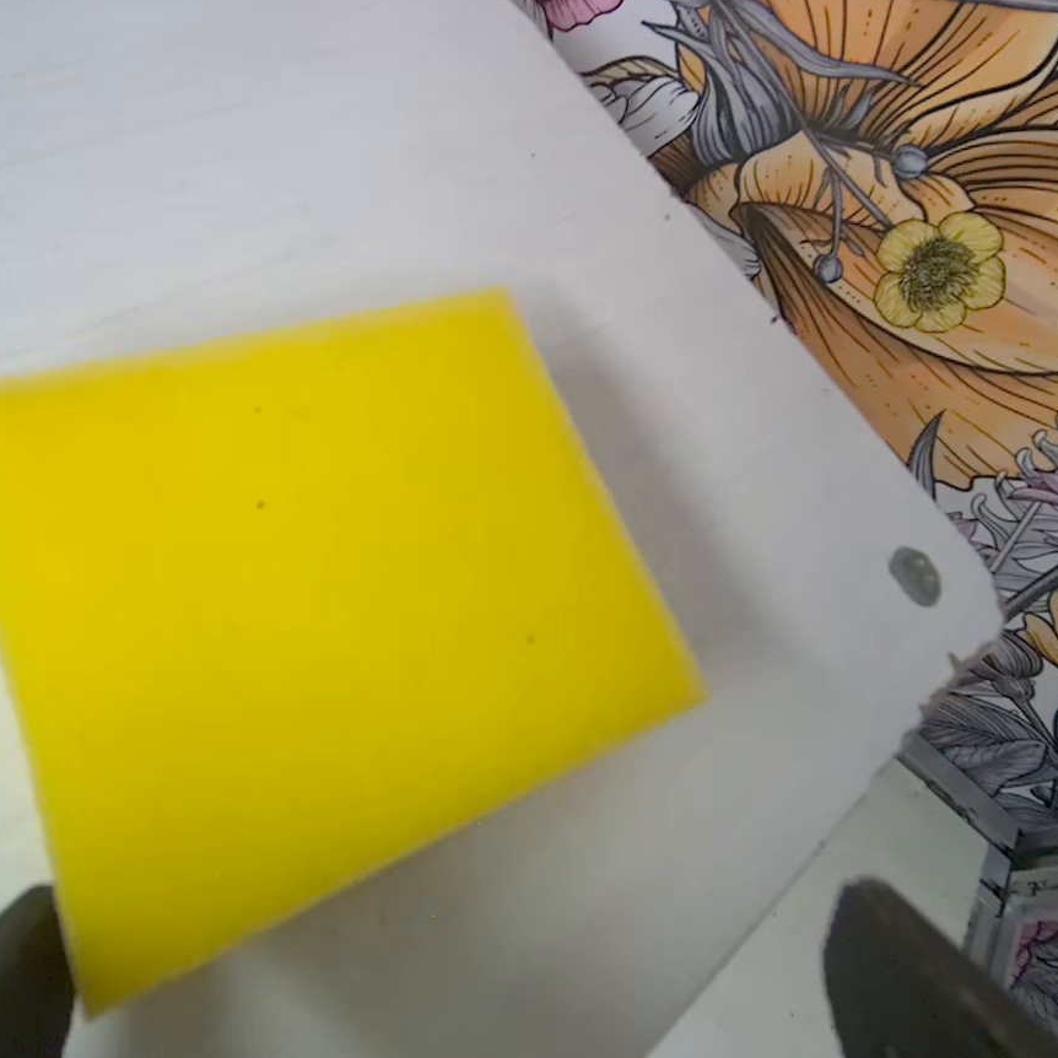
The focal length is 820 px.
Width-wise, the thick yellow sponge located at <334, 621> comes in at 8.3 centimeters.
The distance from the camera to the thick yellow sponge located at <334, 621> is 10.5 centimeters.
